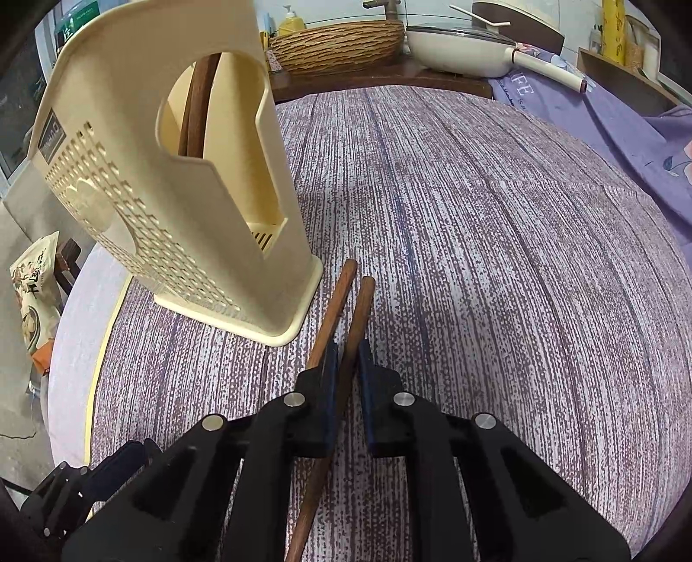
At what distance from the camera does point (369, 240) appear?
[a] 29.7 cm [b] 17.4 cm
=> b
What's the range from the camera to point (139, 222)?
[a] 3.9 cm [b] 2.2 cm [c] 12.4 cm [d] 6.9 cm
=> d
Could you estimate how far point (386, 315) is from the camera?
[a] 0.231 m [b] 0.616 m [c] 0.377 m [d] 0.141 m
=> d
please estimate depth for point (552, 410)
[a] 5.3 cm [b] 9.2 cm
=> b
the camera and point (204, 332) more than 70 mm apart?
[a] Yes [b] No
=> a
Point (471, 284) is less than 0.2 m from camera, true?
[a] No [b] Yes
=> b
